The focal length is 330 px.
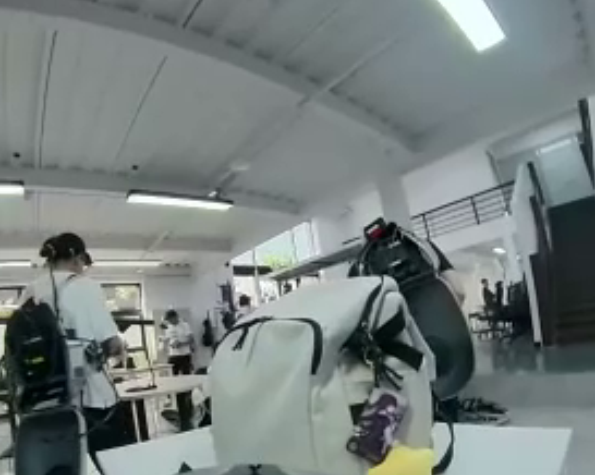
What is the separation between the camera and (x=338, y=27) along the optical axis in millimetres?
2129

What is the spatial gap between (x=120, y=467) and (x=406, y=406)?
22.62 inches

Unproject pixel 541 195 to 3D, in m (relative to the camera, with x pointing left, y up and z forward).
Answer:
(-5.212, 1.094, 6.438)

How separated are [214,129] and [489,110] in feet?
8.591

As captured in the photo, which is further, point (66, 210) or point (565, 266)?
point (565, 266)

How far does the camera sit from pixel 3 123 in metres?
2.033

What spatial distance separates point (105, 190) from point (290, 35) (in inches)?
90.42

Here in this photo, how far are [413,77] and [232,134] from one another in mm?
1658

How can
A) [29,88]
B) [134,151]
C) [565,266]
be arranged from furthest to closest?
1. [565,266]
2. [134,151]
3. [29,88]

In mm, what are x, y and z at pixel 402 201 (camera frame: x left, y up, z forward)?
(-1173, 422, 3721)

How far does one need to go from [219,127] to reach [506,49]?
2497 millimetres

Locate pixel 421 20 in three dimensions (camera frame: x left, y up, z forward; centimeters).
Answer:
(-83.9, 147.1, 205.9)

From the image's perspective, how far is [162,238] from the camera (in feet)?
14.678

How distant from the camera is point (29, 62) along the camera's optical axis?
1.681 m

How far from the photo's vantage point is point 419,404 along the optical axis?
14.47 inches

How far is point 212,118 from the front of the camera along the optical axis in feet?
9.238

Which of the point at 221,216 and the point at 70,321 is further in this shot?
the point at 221,216

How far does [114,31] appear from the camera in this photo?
1569 mm

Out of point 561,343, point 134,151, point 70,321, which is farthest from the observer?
point 561,343

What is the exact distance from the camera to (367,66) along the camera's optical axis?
2539 mm

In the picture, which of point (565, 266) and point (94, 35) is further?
point (565, 266)

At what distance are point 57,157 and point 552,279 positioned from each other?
6845 mm

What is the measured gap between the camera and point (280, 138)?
10.829 ft
